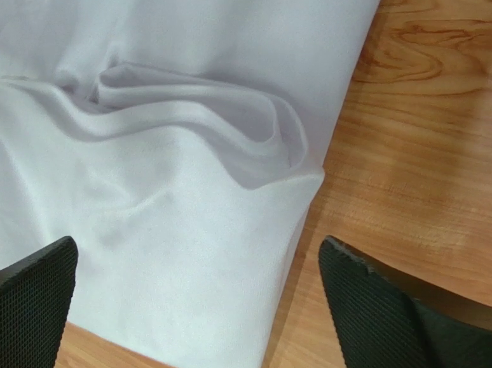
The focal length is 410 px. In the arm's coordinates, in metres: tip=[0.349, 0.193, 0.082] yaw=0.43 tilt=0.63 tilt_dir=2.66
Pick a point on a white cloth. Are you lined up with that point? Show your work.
White cloth: pixel (163, 70)
Where the gripper would land if lowered vertically: (240, 195)
Error right in the picture ≈ -0.046 m
Error up in the picture ≈ 0.052 m
Picture right, in the arm's axes = (cos(yaw), sin(yaw)) = (cos(0.43), sin(0.43)) = (0.909, 0.417)
Picture up, in the arm's axes = (-sin(yaw), cos(yaw)) = (-0.417, 0.909)
Move = error right × picture right + error up × picture up = -0.046 × (0.909, 0.417) + 0.052 × (-0.417, 0.909) = (-0.063, 0.028) m
Target = tip + move = (0.349, 0.193) + (-0.063, 0.028) = (0.286, 0.221) m
Distance to move = √((-0.063)² + 0.028²) = 0.069 m
Lined up (within 0.02 m)? 0.069 ≥ 0.02, so no
